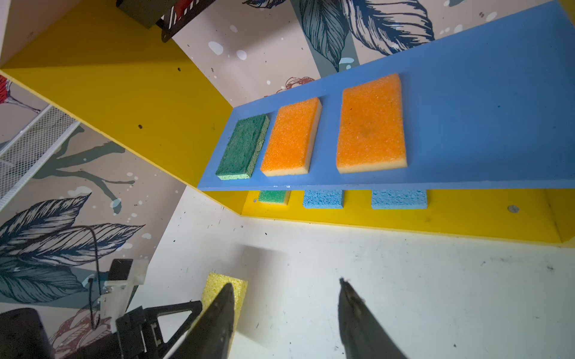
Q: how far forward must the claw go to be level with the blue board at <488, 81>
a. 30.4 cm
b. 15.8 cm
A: b.
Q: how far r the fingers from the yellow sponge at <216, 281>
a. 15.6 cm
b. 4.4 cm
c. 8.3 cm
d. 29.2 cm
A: d.
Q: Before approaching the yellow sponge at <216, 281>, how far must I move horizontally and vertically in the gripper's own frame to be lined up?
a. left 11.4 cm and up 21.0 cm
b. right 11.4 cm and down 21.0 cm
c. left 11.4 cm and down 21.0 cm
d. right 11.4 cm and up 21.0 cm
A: c.
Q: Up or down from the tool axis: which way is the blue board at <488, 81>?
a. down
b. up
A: b.
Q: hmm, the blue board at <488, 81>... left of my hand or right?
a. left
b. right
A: b.
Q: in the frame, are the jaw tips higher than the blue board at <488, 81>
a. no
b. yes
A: a.
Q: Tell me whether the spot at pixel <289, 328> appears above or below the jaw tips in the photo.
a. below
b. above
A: a.
